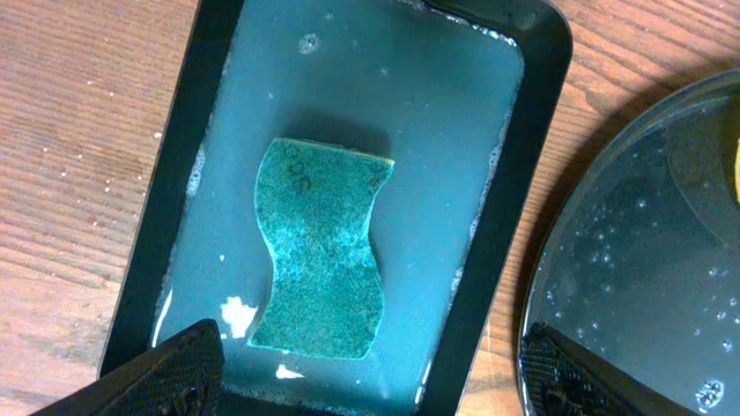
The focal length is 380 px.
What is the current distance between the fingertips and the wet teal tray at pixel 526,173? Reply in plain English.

165 mm from the fingertips.

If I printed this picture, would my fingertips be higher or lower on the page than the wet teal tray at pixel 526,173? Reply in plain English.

In the picture, the fingertips appear lower than the wet teal tray at pixel 526,173.

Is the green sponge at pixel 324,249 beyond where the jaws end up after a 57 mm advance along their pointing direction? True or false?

True

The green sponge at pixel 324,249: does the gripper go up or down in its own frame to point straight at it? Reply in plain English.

Move down.

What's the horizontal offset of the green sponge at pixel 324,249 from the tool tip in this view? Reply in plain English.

Roughly 25 mm left.

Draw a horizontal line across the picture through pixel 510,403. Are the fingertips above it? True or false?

True.

